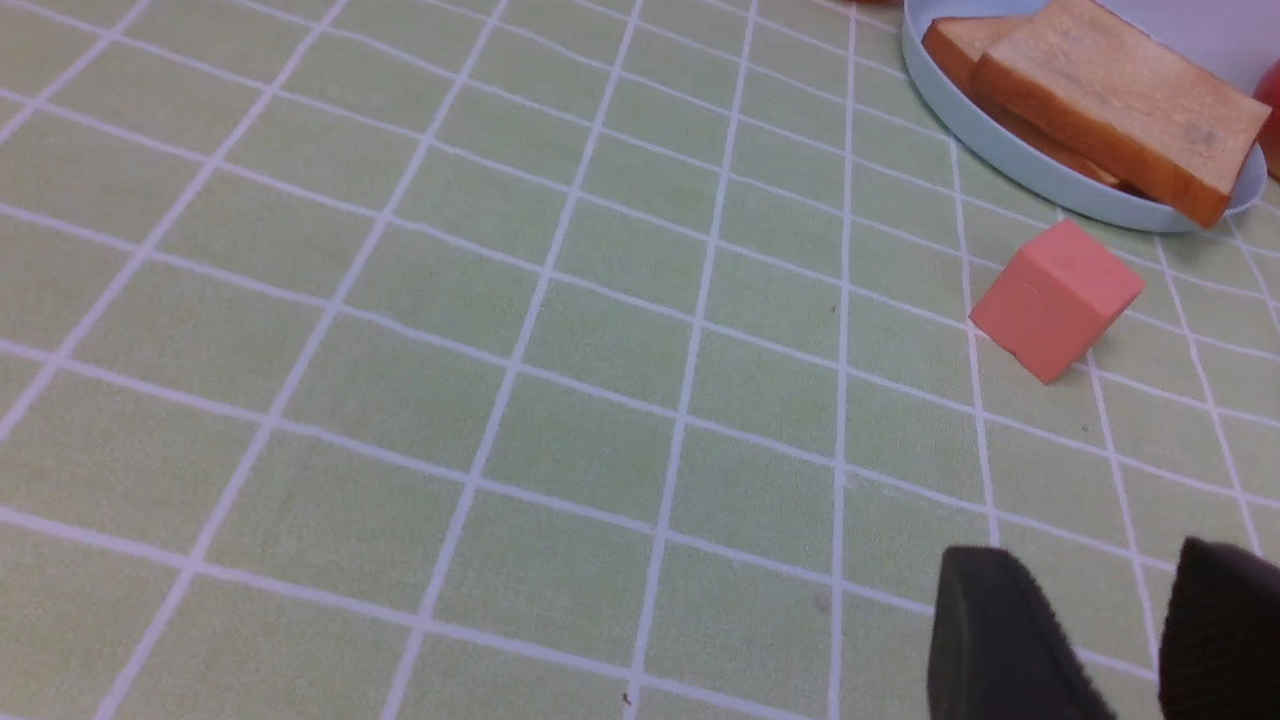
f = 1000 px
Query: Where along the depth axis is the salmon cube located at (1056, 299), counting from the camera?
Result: 32.1 cm
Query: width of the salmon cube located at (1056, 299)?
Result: 4.7 cm
